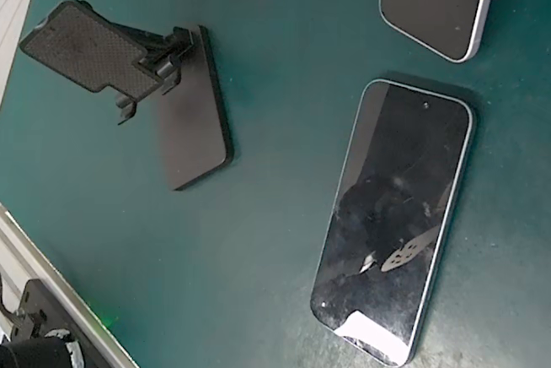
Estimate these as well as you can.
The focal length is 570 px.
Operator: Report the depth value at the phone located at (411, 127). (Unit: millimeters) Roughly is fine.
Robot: 328 mm.
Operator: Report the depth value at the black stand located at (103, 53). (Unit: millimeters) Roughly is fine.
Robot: 405 mm.
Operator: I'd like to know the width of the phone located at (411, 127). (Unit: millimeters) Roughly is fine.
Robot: 67 mm.
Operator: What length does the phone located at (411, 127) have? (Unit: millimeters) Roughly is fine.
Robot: 146 mm.
